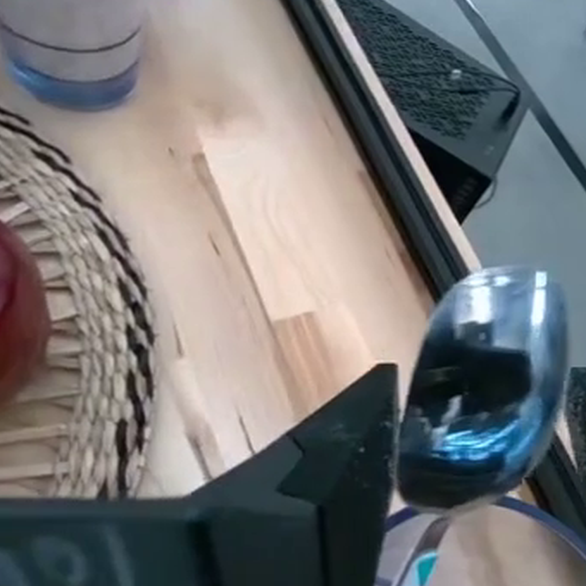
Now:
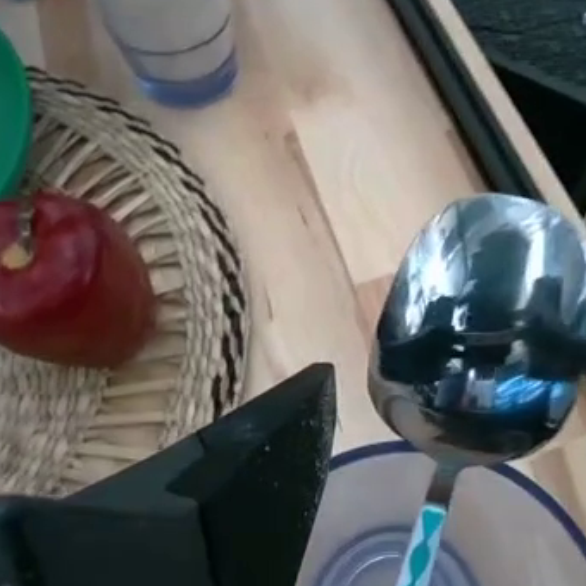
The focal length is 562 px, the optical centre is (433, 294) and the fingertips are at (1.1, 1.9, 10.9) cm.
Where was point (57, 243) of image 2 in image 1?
out of view
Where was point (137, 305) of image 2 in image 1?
[38, 338]
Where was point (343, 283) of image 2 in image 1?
[260, 320]
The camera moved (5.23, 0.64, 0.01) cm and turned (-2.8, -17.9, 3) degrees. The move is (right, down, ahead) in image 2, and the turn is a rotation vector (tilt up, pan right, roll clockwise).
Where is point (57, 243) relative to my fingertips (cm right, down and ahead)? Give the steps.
Match in image 1: out of view, so can't triangulate
Depth by eye ≈ 20.6 cm
Right of the camera = (x - centre x) * depth / focal length = (57 - 433) * 20.6 / 562 = -13.8 cm
Down from the camera = (y - centre y) * depth / focal length = (243 - 294) * 20.6 / 562 = -1.9 cm
Offset = (right, down, depth) - fingertips = (-13.8, -1.9, 20.6) - (1.1, 1.9, 10.9) = (-14.9, -3.8, 9.7) cm
Is that point where the fingertips would close? no
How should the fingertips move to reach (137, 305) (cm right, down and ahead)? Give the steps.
Match in image 1: (38, 338)
Lens distortion: small
Without the rotation = (38, 338) rotated by (2.8, 17.9, -3) degrees = (261, 319)
Shift in x = 261 - 137 = 124 px
Pixels from centre = 261 - 433 = -172 px
Depth = (focal length * move right - pixels from centre * move ahead) / shift = (562 * 5.23 - (-172) * 0.01) / 124 = (2939.26 - (-1.72)) / 124 = 2940.98 / 124 = 23.7 cm
Right of the camera = (x - centre x) * depth / focal length = (137 - 433) * 23.7 / 562 = -12.5 cm
Down from the camera = (y - centre y) * depth / focal length = (305 - 294) * 23.7 / 562 = 0.5 cm
Offset = (right, down, depth) - fingertips = (-12.5, 0.5, 23.7) - (1.1, 1.9, 10.9) = (-13.6, -1.4, 12.8) cm
Is that point where the fingertips would close? no
